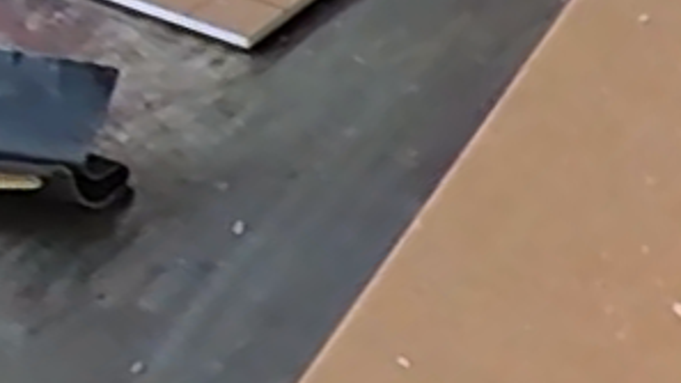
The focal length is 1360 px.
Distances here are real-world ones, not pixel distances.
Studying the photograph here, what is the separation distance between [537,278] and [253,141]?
0.12m

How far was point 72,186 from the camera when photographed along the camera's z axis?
0.42m

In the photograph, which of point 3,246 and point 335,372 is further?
point 3,246

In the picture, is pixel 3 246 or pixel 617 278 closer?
pixel 617 278

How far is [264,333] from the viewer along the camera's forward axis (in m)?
0.38

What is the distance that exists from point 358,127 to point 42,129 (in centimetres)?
10.1

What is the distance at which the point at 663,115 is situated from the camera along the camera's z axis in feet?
1.45

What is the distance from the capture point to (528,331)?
367 mm

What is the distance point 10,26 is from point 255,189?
0.14 meters

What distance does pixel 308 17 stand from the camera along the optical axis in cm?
50.5

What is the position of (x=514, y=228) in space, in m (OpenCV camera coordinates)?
(0.052, 0.011, 0.401)

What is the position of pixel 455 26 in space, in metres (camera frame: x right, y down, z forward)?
(0.042, -0.061, 0.499)

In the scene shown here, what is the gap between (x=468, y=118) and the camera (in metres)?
0.46

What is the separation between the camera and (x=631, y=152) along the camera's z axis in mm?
426

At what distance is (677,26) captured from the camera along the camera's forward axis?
48.1cm

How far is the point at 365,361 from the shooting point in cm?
36.1

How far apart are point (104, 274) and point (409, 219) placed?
91mm

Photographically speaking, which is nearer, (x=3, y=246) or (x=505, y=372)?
(x=505, y=372)

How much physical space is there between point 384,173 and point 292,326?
71mm

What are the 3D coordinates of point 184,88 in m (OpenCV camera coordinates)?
(-0.054, -0.036, 0.481)

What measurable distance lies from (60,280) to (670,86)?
0.21 metres
